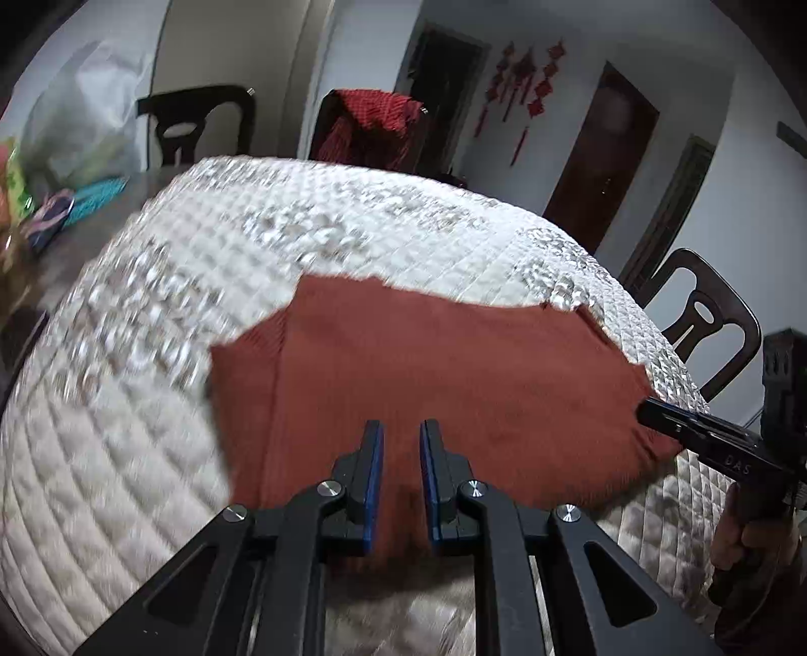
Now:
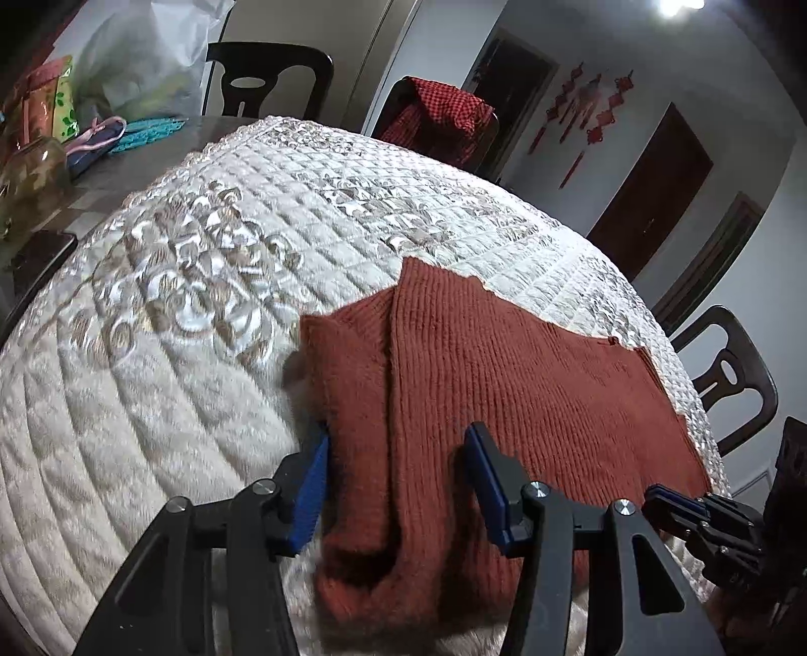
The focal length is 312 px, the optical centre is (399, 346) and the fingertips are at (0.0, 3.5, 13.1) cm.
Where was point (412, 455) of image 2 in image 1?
[293, 443]
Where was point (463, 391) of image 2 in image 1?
[351, 380]
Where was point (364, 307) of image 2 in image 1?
[266, 324]
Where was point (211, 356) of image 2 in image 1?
[154, 386]
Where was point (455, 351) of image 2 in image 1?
[344, 347]
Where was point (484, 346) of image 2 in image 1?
[377, 337]
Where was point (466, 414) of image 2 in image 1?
[352, 400]
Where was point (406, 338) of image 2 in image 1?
[296, 345]
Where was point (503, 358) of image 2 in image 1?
[398, 344]
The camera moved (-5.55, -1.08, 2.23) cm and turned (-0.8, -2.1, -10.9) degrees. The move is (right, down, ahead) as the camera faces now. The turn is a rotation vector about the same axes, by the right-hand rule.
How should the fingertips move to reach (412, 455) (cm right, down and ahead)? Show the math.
Match in image 1: (293, 443)
Lens distortion: too large to triangulate
Estimated depth ≈ 11.3 cm
Right of the camera ≈ 0.5 cm
Down from the camera ≈ 4.1 cm
Offset = (right, down, depth) - fingertips = (0.5, 4.1, 11.3) - (0.0, 3.5, 13.1) = (0.5, 0.6, -1.8) cm
If I closed now, would that point be between the fingertips? yes
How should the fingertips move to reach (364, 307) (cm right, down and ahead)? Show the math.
Match in image 1: (266, 324)
Lens distortion: too large to triangulate
Estimated depth ≈ 16.8 cm
Right of the camera = (x - centre x) × depth / focal length = (364 - 399) × 16.8 / 312 = -1.9 cm
Down from the camera = (y - centre y) × depth / focal length = (307 - 346) × 16.8 / 312 = -2.1 cm
Offset = (right, down, depth) - fingertips = (-1.9, -2.1, 16.8) - (0.0, 3.5, 13.1) = (-1.9, -5.6, 3.7) cm
If I closed now, would that point be between the fingertips? no
